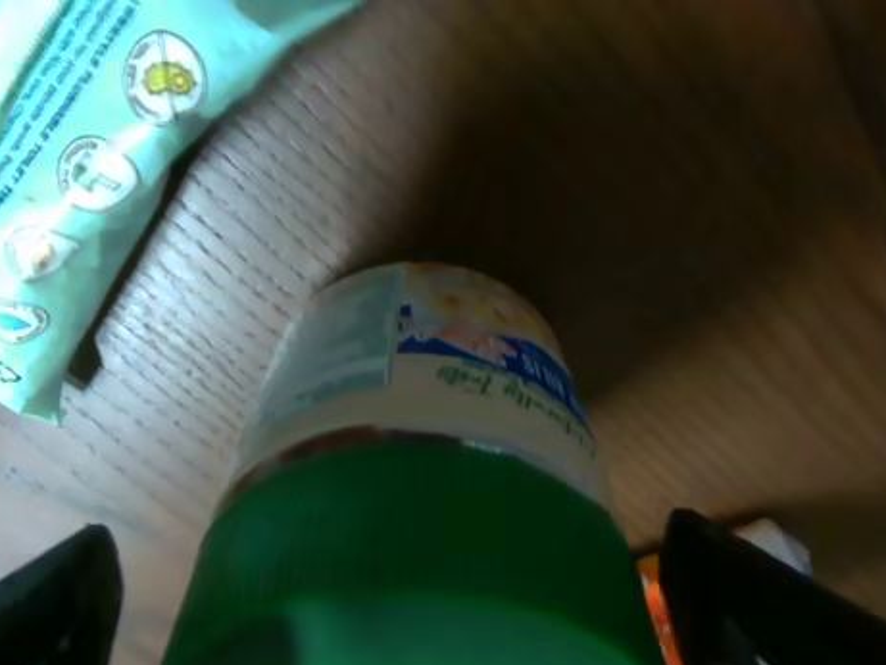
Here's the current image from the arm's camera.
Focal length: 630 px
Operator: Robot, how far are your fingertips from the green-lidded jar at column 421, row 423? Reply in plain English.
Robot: Right now, the green-lidded jar at column 421, row 423 is 0.029 m from the gripper tips.
